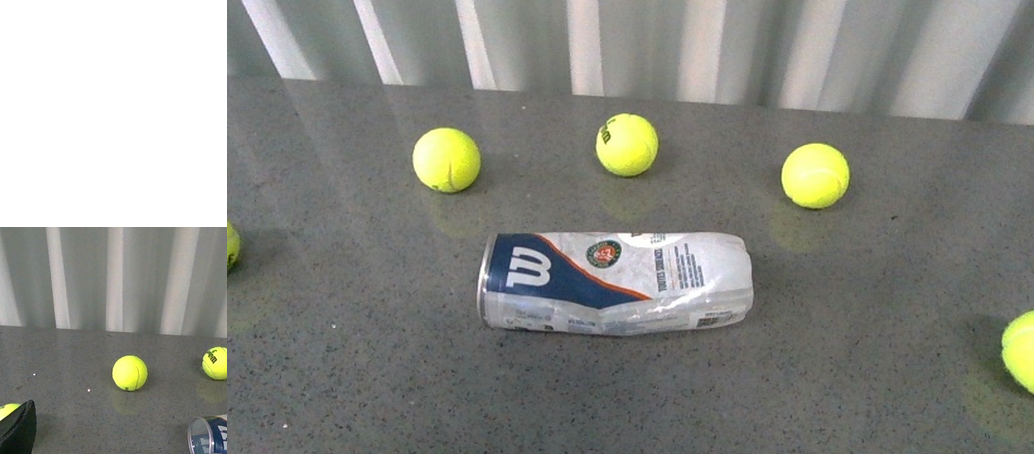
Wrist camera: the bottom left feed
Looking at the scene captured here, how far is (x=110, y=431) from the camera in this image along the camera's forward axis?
0.447 m

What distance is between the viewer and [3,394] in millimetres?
516

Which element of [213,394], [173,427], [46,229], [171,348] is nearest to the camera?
[173,427]

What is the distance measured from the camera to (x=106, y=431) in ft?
1.465

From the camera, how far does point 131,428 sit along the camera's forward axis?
45.5 cm

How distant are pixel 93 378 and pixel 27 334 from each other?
0.254m

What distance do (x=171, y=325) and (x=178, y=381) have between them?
0.210 metres

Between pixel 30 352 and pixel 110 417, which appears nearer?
pixel 110 417

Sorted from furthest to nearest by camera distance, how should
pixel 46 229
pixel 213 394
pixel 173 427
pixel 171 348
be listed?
pixel 171 348
pixel 46 229
pixel 213 394
pixel 173 427

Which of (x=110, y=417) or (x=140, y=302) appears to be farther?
(x=140, y=302)

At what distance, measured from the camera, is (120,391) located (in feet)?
1.760

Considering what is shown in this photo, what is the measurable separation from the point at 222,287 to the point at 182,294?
10.5 centimetres

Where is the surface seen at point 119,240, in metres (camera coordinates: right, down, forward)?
(0.015, -0.223, 0.639)

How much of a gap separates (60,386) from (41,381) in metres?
0.041

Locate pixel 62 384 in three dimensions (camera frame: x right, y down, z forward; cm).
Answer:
(-9.9, 8.7, 54.9)

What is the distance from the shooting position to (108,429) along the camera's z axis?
1.481ft

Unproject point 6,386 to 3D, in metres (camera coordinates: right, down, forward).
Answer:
(-0.205, 0.089, 0.537)

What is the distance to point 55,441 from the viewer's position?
1.390ft

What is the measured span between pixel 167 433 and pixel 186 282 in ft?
1.247

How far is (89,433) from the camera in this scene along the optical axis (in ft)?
1.450

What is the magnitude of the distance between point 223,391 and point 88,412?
27.4 cm

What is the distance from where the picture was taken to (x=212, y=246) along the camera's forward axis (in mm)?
645

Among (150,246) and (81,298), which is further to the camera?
(81,298)
